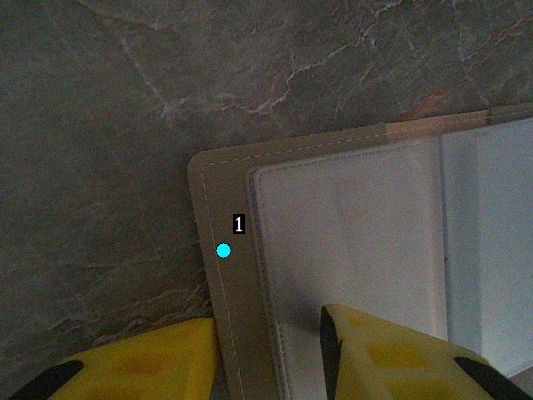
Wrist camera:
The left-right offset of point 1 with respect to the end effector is 1.2 centimeters left.
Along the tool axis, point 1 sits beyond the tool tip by 0.7 centimeters.
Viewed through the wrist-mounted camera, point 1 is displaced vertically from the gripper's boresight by 2.0 centimeters up.
